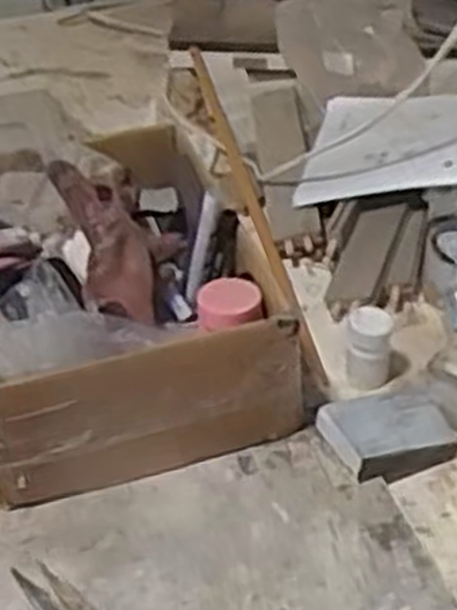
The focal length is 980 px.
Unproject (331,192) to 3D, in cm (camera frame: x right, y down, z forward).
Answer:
(11.1, -11.9, 106.4)

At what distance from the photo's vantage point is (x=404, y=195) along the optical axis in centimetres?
103.2

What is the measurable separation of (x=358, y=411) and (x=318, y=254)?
0.889 feet

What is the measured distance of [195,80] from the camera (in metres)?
1.38

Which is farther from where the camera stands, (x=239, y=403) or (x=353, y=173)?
(x=353, y=173)

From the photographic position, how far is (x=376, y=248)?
1.01 m

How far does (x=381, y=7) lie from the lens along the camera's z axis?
136.0 cm

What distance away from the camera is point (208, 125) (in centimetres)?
132.1

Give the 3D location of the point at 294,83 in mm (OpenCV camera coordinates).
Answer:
(88, -289, 1330)

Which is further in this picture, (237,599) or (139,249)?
(139,249)

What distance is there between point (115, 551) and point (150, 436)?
0.299ft

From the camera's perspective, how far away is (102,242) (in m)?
0.81

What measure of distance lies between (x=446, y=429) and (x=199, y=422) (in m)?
0.21

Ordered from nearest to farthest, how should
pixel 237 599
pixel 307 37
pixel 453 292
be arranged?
pixel 237 599 < pixel 453 292 < pixel 307 37

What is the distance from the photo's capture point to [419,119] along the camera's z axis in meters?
1.15

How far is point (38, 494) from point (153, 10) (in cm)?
100.9

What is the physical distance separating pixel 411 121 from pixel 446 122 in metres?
0.04

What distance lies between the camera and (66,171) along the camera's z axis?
86.0 cm

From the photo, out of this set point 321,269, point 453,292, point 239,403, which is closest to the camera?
point 239,403

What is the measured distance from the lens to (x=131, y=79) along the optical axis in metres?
1.45

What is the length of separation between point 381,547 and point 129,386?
0.22 metres

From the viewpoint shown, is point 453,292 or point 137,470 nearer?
point 137,470

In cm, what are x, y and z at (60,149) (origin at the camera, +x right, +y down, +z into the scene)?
(-14.3, -13.1, 87.5)
